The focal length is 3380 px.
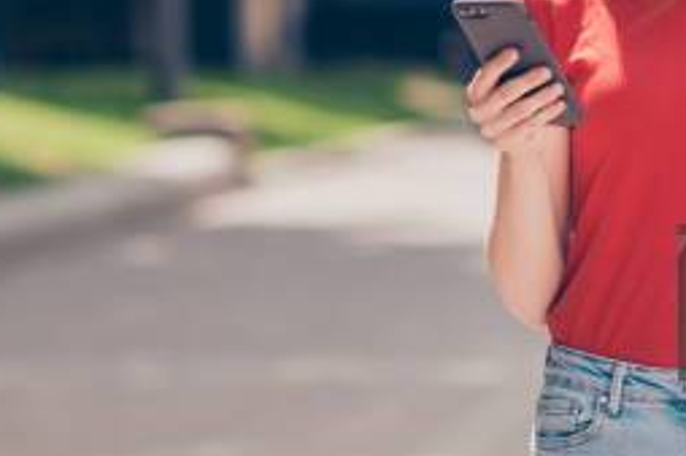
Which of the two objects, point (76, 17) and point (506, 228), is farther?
point (76, 17)

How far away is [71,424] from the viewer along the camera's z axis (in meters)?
11.3

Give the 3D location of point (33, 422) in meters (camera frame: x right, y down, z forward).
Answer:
(-1.03, 0.65, 11.38)

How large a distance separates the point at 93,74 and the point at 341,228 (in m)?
16.2

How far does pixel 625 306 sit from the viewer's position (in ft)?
12.5

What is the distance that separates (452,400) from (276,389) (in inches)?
28.6

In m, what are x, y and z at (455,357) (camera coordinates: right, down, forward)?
(0.43, 0.50, 12.91)

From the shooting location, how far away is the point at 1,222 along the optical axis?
57.7 feet

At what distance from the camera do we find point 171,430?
11.1 metres

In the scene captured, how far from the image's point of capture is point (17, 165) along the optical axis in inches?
844

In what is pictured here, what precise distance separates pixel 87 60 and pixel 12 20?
982mm

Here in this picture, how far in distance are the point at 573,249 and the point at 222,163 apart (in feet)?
60.4

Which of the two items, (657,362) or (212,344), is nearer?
(657,362)

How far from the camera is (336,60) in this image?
123ft

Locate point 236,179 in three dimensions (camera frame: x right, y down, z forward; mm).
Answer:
(-704, -322, 22387)

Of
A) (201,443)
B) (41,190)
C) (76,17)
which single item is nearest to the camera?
(201,443)

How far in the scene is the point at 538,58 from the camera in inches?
145

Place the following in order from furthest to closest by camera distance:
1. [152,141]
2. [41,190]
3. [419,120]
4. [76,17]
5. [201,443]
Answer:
[76,17]
[419,120]
[152,141]
[41,190]
[201,443]

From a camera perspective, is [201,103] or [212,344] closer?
[212,344]

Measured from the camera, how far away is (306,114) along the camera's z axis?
92.0 ft

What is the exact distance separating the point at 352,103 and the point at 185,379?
17.5 m

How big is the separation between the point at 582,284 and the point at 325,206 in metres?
17.0

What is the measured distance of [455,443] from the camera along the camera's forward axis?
10.6m
